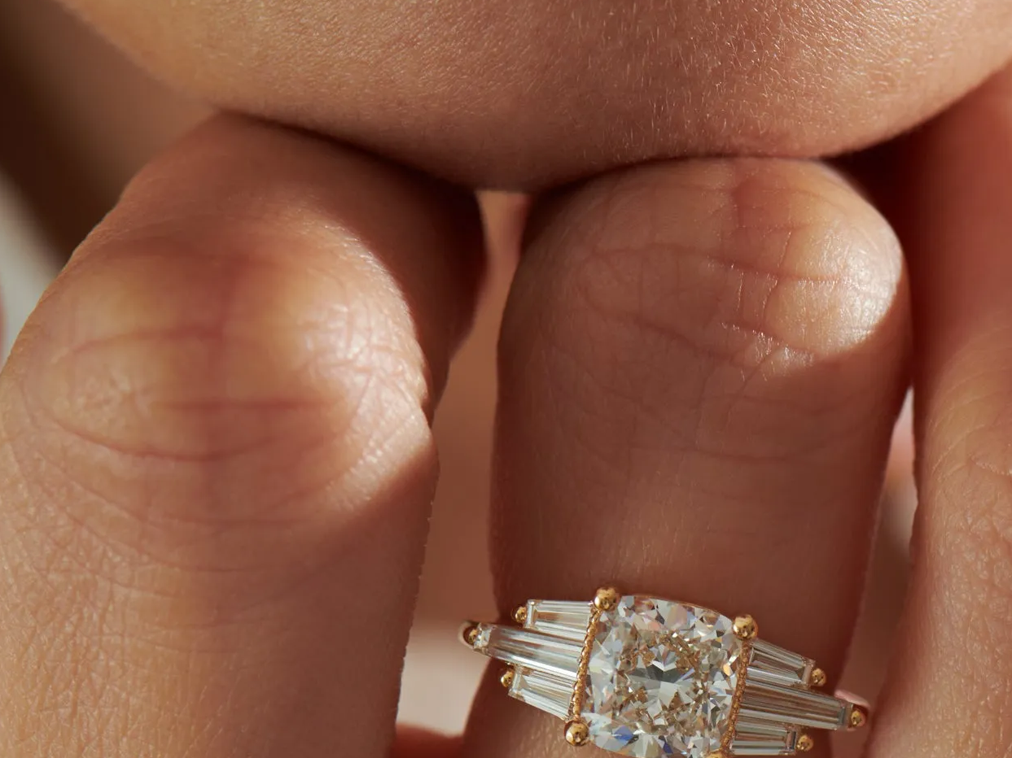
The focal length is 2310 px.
Q: At what distance from the camera does the center diamond at (x=662, y=680) appear? A rough figure will do.
A: 0.10 m
